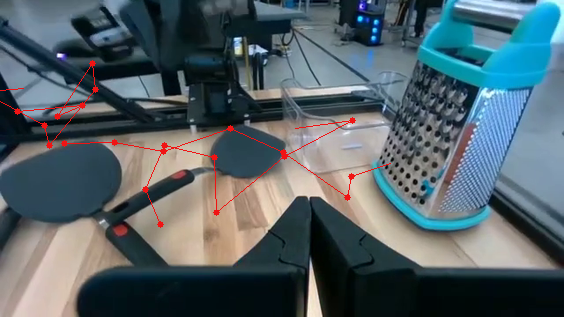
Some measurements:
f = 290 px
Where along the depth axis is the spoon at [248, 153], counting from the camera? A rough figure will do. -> ~48 centimeters
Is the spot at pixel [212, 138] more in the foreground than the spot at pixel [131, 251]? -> No
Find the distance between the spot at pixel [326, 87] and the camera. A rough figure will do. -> ~76 centimeters
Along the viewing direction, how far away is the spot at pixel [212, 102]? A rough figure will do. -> ~57 centimeters
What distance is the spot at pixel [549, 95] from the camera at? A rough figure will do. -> ~312 centimeters
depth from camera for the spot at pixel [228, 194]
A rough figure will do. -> ~42 centimeters
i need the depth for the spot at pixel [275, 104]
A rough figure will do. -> ~65 centimeters
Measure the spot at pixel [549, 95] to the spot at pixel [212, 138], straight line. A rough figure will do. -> ~405 centimeters
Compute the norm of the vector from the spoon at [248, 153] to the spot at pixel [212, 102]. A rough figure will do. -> ~15 centimeters
